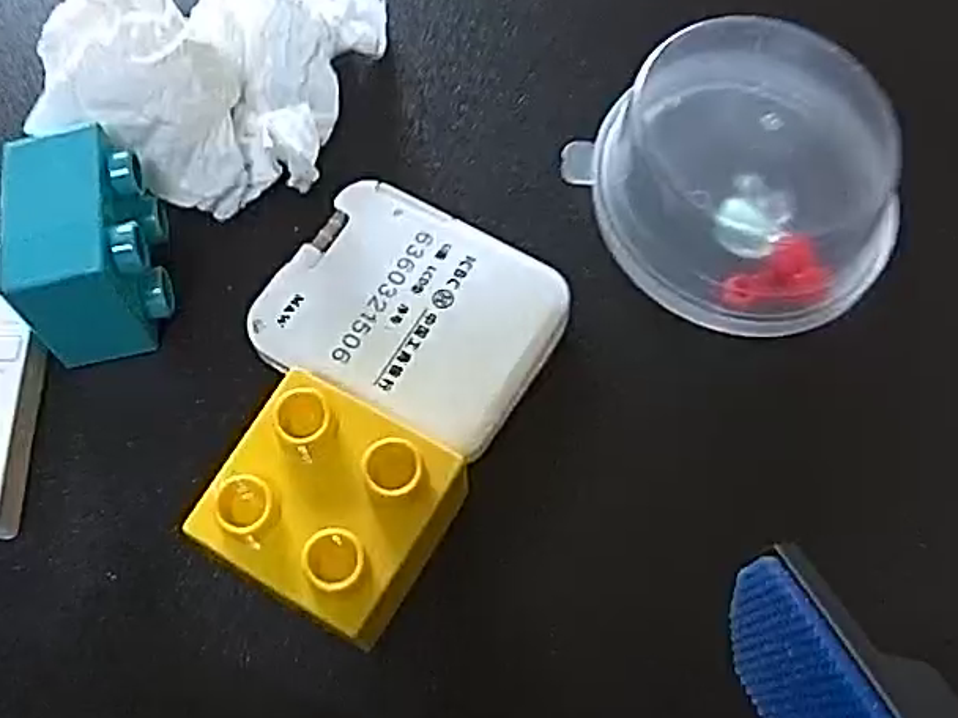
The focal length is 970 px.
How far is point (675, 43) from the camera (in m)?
0.164
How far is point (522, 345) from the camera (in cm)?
15.9
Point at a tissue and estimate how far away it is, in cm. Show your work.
Location: (219, 96)
Edges: (40, 56), (337, 113)
Apparent span = sqrt((337 - 40)^2 + (113 - 56)^2) = 302 px
Actual span: about 5.7 cm
Depth = focal length * actual span / apparent span = 970 * 5.7 / 302 = 18.3 cm
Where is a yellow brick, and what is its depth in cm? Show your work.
Location: (333, 501)
Edges: (238, 444), (424, 560)
Apparent span = sqrt((424 - 238)^2 + (560 - 444)^2) = 219 px
Actual span: about 3.3 cm
Depth = focal length * actual span / apparent span = 970 * 3.3 / 219 = 14.6 cm
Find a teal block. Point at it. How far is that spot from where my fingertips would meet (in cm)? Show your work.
Where the fingertips would meet: pixel (343, 563), depth: about 12.9 cm
Teal block: pixel (79, 224), depth: about 15.5 cm
Ahead = object depth - fingertip depth = 15.5 - 12.9 = 2.6 cm
Right of the fingertips: about -4.3 cm
Down from the fingertips: about -4.8 cm
Total distance = sqrt(ahead^2 + right^2 + down^2) = sqrt(2.6^2 + (-4.3)^2 + (-4.8)^2) = 6.9 cm
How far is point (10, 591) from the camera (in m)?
0.159
